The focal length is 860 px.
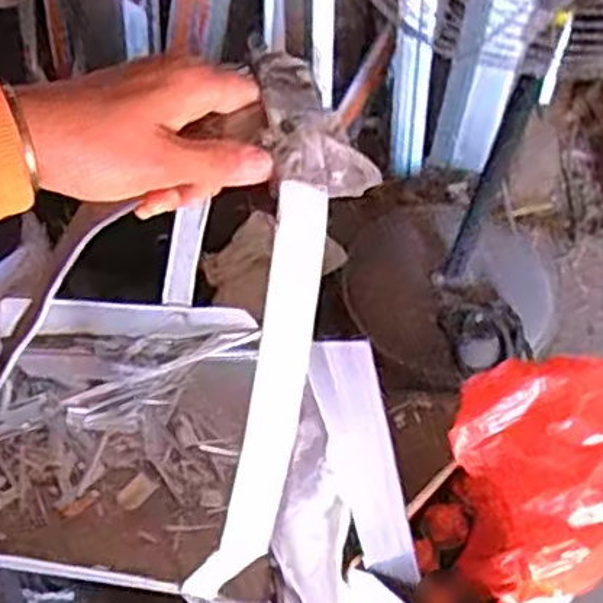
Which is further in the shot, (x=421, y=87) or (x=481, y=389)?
(x=421, y=87)

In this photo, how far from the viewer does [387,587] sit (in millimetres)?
999

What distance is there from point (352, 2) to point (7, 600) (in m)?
1.343

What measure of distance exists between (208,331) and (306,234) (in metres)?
0.455

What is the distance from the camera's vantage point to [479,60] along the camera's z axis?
5.628ft

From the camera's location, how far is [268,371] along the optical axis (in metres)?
0.453

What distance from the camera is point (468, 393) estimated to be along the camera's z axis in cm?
104.9

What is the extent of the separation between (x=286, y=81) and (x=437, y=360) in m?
1.202

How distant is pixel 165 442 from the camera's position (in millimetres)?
817

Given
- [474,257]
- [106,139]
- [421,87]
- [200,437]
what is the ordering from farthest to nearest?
1. [421,87]
2. [474,257]
3. [200,437]
4. [106,139]

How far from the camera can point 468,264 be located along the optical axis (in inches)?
63.12

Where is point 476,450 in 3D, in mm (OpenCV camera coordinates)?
(208, 178, 1031)

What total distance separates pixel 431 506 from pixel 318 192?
796mm

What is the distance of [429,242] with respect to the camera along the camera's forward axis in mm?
1658

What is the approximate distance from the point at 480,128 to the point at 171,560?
4.125ft

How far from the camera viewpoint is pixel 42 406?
80.5cm

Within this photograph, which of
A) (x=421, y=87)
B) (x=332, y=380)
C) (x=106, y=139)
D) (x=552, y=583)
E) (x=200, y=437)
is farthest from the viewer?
(x=421, y=87)

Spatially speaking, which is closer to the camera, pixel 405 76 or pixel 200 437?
pixel 200 437

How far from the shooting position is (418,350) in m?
1.611

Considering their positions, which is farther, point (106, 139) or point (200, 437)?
point (200, 437)

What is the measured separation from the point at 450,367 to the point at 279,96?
3.965 feet

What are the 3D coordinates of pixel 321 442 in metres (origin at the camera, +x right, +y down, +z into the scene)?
(0.019, 0.139, 0.839)

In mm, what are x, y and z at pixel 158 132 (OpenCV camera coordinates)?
(-67, -79, 410)
